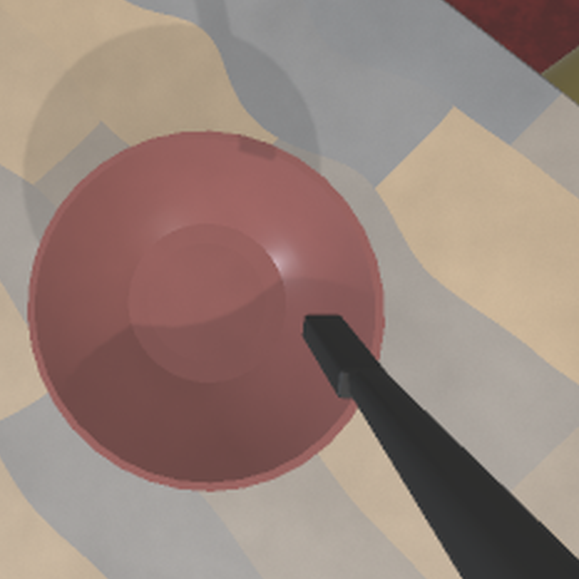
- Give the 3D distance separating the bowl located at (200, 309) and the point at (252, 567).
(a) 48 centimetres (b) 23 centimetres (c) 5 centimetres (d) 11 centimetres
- d
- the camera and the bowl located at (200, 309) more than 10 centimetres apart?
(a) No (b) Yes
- b
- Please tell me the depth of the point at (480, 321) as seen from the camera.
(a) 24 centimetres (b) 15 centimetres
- a
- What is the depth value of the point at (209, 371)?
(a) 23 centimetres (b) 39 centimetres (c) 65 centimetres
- a
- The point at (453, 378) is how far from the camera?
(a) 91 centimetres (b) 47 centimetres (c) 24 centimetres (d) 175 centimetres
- c
